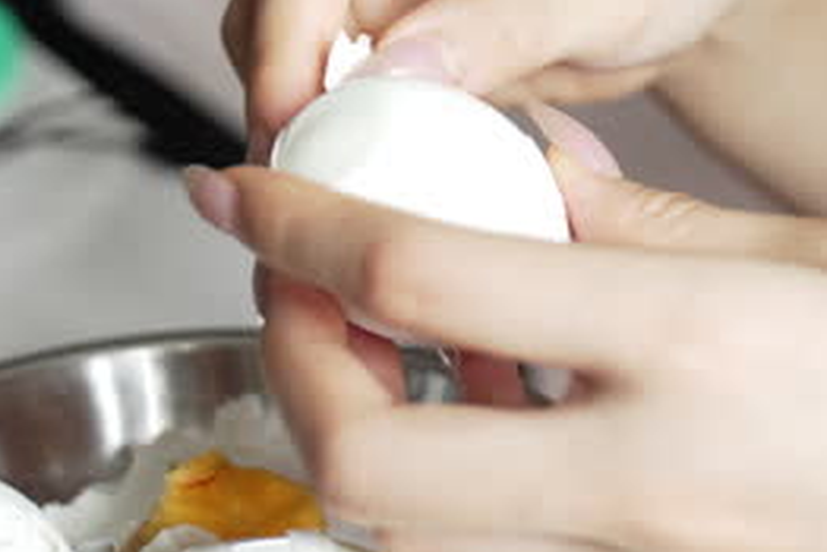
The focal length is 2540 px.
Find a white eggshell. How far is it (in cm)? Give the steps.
Location: (427, 156)
Opposite edges: (295, 118), (563, 200)
Size in pixels = sqrt((563 - 295)^2 + (200 - 118)^2) = 280 px
Actual size ≈ 4.5 cm
Depth = focal length * actual size / size in pixels = 2540 * 4.5 / 280 = 40.8 cm
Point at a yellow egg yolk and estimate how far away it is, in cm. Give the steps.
Location: (232, 503)
Opposite edges: (159, 503), (317, 506)
Size in pixels = sqrt((317 - 159)^2 + (506 - 503)^2) = 158 px
Actual size ≈ 2.9 cm
Depth = focal length * actual size / size in pixels = 2540 * 2.9 / 158 = 46.6 cm
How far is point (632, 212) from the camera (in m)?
0.420
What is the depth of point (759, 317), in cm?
37.6
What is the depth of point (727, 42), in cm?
56.1
